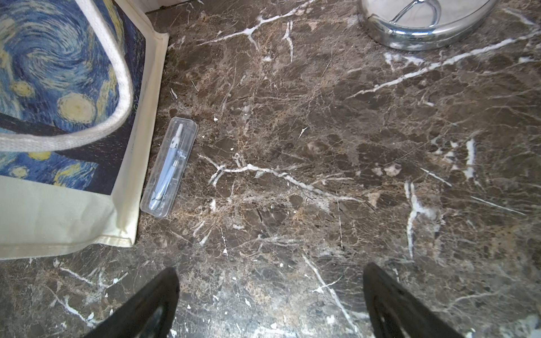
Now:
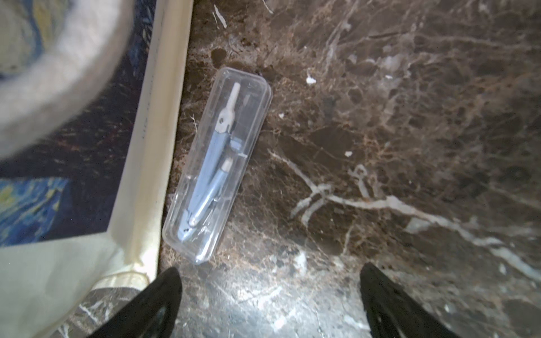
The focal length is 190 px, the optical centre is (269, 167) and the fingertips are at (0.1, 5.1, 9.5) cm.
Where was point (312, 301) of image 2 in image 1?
[218, 222]
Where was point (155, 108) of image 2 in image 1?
[138, 139]
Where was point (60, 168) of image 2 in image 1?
[96, 159]
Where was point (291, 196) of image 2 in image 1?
[208, 174]
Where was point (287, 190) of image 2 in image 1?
[206, 171]
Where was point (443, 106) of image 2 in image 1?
[265, 123]
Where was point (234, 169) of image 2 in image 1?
[179, 165]
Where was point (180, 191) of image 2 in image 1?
[151, 182]
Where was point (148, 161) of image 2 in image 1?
[133, 166]
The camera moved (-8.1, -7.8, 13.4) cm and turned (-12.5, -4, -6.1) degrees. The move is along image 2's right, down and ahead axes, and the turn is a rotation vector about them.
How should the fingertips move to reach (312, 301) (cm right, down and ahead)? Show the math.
Match in image 1: (218, 222)
Lens distortion: small
Corrected for the turn = (218, 222) rotated by (12.5, 4, 6.1) degrees = (230, 174)
Shift in y = 174 - 301 = -127 px
Pixels from centre = 174 - 167 = 7 px
Depth = (focal length * move down - pixels from centre * move ahead) / shift = (190 * (-7.8) - 7 * 13.4) / (-127) = (-1482 - 93.8) / (-127) = -1575.8 / (-127) = 12.4 cm
Right of the camera: about 2.8 cm
Down from the camera: about 8.1 cm
From the fingertips = (right, down, depth) - fingertips = (2.8, 8.1, 12.4) - (0.1, 5.1, 9.5) = (2.7, 3.0, 2.9) cm
Would the fingertips close on that exact spot? no
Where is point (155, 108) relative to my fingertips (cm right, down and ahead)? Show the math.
Match in image 1: (138, 139)
Lens distortion: small
Corrected for the turn = (138, 139) rotated by (12.5, 4, 6.1) degrees = (155, 83)
Shift in y = 83 - 108 = -25 px
Pixels from centre = 83 - 167 = -84 px
Depth = (focal length * move down - pixels from centre * move ahead) / shift = (190 * (-7.8) - (-84) * 13.4) / (-25) = (-1482 - (-1125.6)) / (-25) = -356.4 / (-25) = 14.3 cm
Right of the camera: about -8.6 cm
Down from the camera: about -4.2 cm
From the fingertips = (right, down, depth) - fingertips = (-8.6, -4.2, 14.3) - (0.1, 5.1, 9.5) = (-8.7, -9.3, 4.8) cm
Would the fingertips close on that exact spot? no
